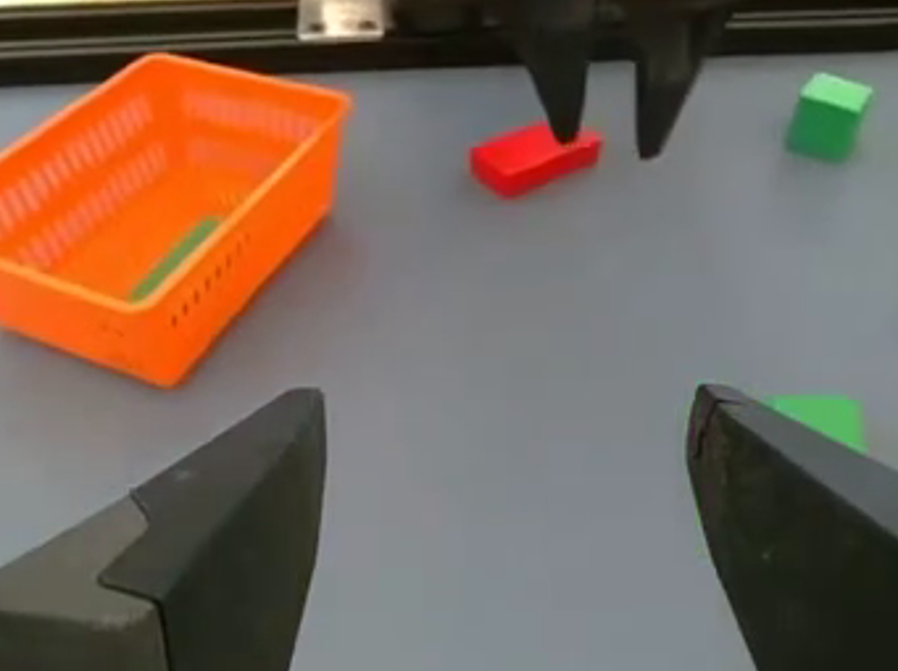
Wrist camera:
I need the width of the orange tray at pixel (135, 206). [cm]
Maybe 15.2 cm.
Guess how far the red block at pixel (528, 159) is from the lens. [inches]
Roughly 16.3 in from the viewpoint.
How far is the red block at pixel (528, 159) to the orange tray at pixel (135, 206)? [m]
Around 0.190 m, point to point.
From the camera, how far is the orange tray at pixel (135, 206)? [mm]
Close to 406 mm.
